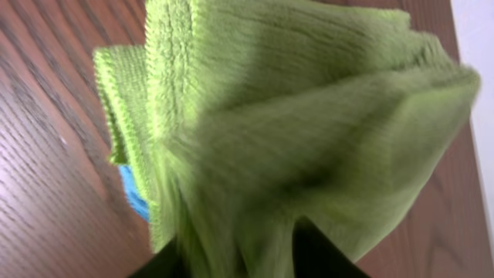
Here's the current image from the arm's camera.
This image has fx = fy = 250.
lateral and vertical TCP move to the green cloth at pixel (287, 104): 0.03 meters right, then 0.01 meters up.
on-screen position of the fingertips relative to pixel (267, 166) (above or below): Below.
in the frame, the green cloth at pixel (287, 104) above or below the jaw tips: Above.
